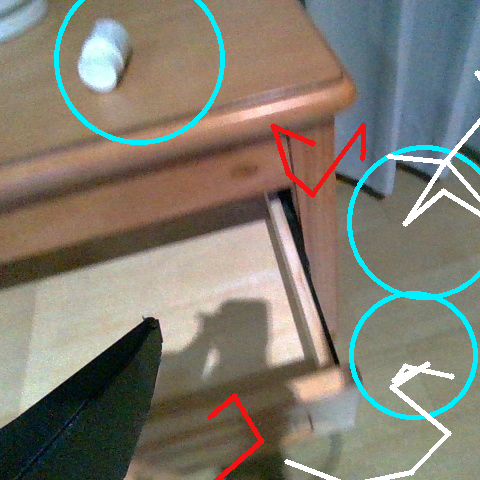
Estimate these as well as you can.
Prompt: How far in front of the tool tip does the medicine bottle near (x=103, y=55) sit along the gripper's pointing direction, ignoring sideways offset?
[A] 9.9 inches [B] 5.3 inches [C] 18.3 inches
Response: A

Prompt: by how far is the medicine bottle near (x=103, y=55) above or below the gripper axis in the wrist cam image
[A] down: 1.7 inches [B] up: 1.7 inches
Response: B

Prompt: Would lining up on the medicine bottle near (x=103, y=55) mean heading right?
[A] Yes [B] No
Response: B

